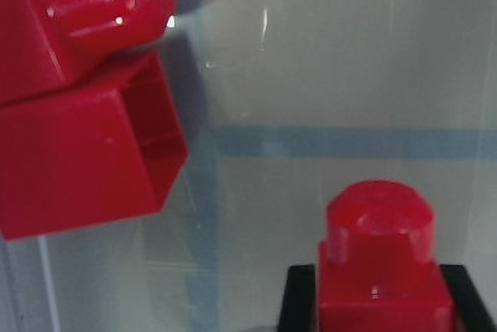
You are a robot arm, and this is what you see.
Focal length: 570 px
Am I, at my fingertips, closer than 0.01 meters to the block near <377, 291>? No
